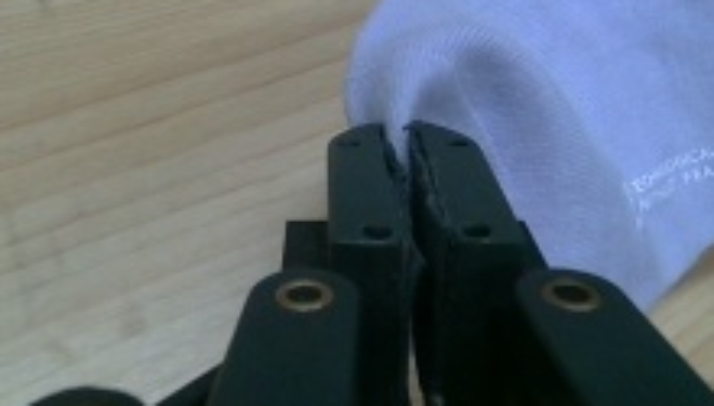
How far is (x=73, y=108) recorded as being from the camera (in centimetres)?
18.1

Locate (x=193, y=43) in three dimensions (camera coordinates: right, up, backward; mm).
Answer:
(-47, 45, -195)

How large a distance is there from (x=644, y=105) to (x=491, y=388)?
104 millimetres

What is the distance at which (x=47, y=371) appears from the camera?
15.4cm

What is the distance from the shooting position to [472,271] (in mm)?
79

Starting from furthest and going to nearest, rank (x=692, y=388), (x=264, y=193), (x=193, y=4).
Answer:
(x=193, y=4) → (x=264, y=193) → (x=692, y=388)

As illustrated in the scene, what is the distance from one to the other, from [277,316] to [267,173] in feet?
0.37

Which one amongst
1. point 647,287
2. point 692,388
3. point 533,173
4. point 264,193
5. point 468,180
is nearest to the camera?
point 692,388

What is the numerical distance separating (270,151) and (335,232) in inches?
4.22

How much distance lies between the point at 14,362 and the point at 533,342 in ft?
0.42

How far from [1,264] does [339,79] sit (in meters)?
0.10

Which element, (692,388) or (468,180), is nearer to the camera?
(692,388)

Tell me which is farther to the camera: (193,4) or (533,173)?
(193,4)

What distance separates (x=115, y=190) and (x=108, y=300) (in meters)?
0.03

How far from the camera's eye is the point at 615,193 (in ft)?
0.46

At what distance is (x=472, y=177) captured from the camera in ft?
0.30

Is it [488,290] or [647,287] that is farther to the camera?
[647,287]

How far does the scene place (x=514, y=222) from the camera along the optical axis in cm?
8.2

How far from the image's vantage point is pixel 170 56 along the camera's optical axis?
19.2cm

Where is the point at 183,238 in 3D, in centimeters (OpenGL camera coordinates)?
(-4.2, -0.8, -17.1)

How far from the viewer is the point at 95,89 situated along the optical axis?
7.23 inches

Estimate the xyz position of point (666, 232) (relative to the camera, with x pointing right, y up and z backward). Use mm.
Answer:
(68, -6, -158)

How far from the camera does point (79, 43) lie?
189mm
